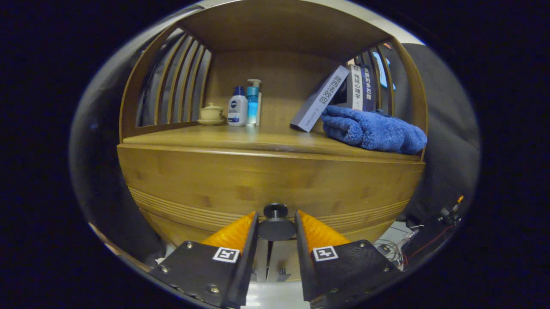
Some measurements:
Please report the distance between the lens and pixel (176, 116). Measure in centimetres. Answer: 30.5cm
I'd like to know which is nearer the camera: the folded blue towel at pixel (371, 128) or the small lidded cup at pixel (210, 113). Answer: the folded blue towel
By what amount is pixel (353, 97) deeper than pixel (222, 202), in centimetres? Answer: 15.5cm
Does the camera see pixel (367, 101) at a greater distance than the dark round knob at pixel (276, 229)? Return a boolean. Answer: true
Along the viewing direction, how far away is pixel (276, 188), in centimetres? Answer: 15.0cm
Out of pixel (201, 79) and pixel (216, 207), which is closer in? Answer: pixel (216, 207)
Report the point-to-point distance between the dark round knob at pixel (276, 229) and the small lidded cup at pixel (210, 113). Measure in centimetres. Answer: 40.8cm
